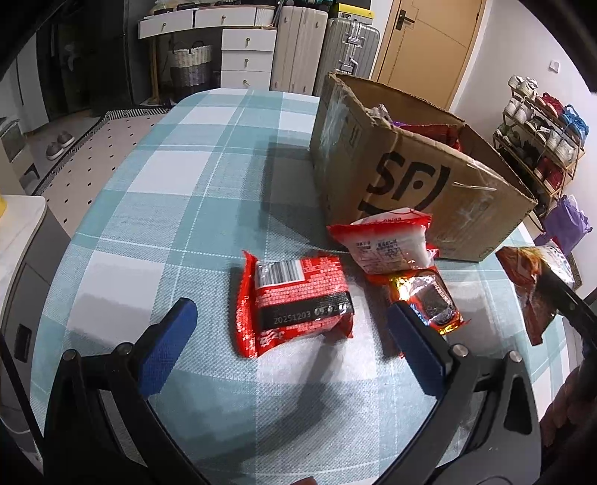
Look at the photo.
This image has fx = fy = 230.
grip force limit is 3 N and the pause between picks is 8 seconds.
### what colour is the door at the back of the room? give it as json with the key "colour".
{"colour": "light brown"}

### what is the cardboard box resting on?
the cardboard box is on a table with a checked cloth.

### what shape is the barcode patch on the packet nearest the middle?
the barcode patch is roughly rectangular.

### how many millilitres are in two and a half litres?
there are 2500 millilitres in two and a half litres.

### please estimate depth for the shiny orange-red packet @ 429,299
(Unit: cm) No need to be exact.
approx. 13 centimeters

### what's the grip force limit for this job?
the grip force limit is 3 N.

